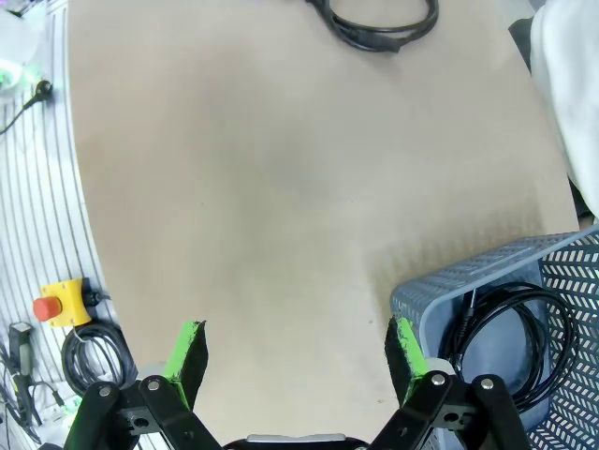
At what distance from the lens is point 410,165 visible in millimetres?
350

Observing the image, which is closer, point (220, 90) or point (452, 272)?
point (452, 272)

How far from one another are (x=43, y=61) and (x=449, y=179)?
2.507 ft

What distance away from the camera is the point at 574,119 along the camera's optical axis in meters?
0.311

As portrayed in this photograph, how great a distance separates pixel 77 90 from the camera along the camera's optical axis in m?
0.351

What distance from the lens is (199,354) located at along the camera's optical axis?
0.395ft

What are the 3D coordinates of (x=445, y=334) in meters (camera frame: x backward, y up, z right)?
(-0.344, -0.114, 0.163)

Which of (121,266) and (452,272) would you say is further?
(121,266)

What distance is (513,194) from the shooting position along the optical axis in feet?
1.148

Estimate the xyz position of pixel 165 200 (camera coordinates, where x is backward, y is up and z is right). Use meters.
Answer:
(-0.352, 0.036, -0.148)

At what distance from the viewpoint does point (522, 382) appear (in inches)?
13.63

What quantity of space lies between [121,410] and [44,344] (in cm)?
63.0

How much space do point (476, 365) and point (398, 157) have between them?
0.263 m

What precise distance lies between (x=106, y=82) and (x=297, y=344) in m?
0.393

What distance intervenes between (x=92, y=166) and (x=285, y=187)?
0.239 metres

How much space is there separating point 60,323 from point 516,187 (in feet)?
2.254

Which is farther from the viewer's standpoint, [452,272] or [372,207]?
[372,207]

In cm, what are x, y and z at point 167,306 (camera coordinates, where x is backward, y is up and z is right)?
(-35.3, -8.2, -14.8)

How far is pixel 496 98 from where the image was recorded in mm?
349

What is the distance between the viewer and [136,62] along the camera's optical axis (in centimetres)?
35.0

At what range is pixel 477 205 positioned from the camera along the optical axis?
0.350 m
